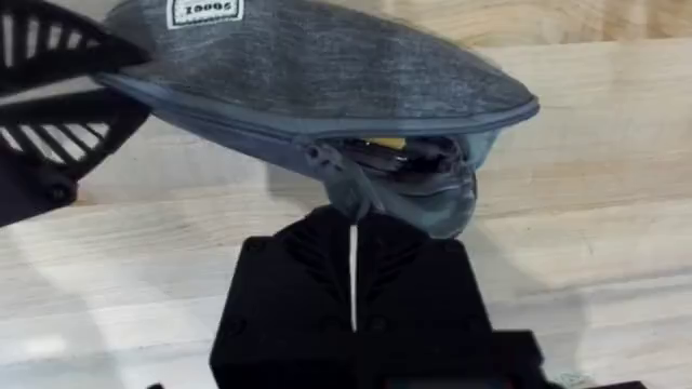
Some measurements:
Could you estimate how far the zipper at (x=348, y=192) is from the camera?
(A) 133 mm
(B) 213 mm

B

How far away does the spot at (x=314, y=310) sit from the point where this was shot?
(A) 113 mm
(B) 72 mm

A

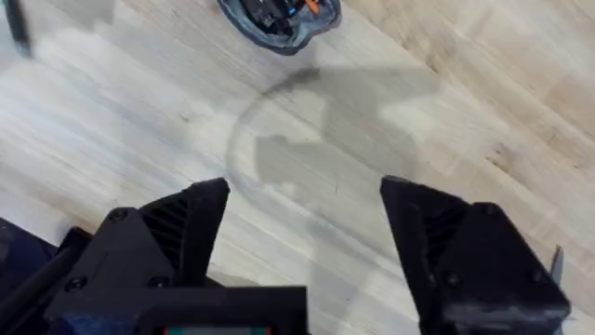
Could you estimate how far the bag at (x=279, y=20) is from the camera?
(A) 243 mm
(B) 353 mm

B

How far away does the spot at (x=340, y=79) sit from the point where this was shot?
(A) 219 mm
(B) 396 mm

B

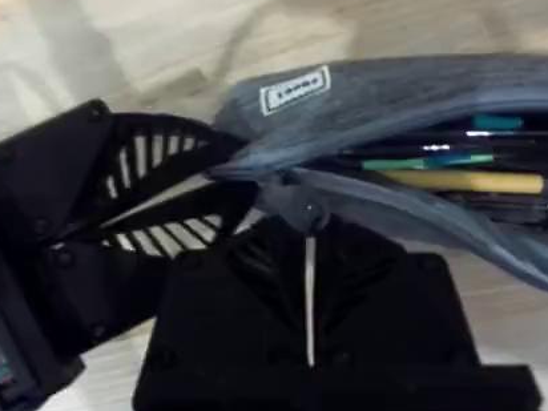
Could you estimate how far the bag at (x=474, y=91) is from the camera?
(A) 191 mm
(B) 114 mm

A

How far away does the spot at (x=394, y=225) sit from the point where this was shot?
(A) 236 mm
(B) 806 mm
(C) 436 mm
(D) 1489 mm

A

